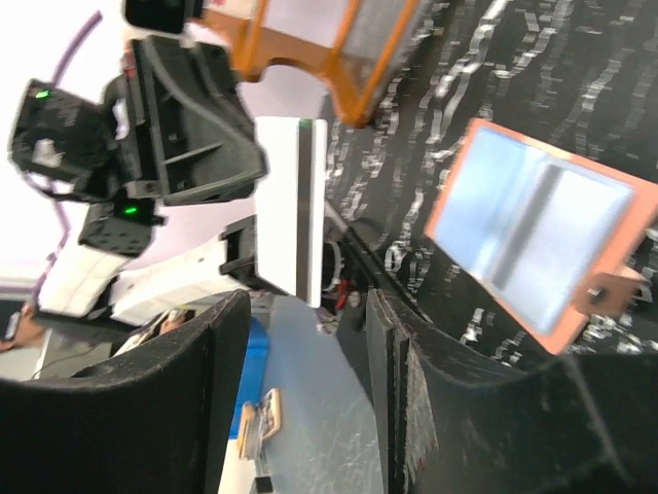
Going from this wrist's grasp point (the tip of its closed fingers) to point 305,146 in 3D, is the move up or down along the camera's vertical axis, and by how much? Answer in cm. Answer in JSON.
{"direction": "up", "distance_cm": 6.2}

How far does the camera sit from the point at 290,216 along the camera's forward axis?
0.628 ft

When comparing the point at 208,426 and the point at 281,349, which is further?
the point at 281,349

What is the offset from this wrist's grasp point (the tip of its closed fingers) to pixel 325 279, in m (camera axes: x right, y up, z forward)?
(0.003, -0.019, 0.355)

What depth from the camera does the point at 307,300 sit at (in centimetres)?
19.3

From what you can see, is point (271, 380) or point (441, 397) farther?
point (271, 380)

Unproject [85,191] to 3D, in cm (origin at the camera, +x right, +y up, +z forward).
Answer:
(-19.8, 4.8, 32.6)

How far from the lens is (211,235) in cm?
78.8

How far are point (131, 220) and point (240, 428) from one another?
57.3 centimetres

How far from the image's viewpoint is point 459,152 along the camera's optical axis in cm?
34.1

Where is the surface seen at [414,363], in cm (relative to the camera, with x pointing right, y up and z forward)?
(1.8, -2.3, 8.3)

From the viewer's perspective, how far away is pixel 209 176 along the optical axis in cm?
23.4

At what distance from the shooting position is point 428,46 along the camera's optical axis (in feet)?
1.324

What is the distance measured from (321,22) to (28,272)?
63.7 cm

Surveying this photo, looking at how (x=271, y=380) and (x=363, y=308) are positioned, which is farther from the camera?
(x=271, y=380)

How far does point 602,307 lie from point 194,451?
182mm

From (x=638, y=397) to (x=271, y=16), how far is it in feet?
2.409

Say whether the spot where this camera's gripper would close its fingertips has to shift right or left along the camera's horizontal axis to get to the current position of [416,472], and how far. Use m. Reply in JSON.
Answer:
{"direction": "right", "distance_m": 0.026}

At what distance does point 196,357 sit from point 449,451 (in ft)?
0.175

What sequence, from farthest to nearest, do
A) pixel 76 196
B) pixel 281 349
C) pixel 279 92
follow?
pixel 281 349 > pixel 279 92 > pixel 76 196

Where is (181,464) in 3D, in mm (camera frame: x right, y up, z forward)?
(-28, -40, 75)

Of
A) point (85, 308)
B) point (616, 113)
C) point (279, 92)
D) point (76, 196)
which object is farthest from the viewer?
point (279, 92)

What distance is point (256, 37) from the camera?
43.9cm

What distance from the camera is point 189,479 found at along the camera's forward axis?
0.262 ft

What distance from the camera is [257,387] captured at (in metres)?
0.840

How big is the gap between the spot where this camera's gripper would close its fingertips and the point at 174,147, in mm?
148

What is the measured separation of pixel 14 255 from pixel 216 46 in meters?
0.596
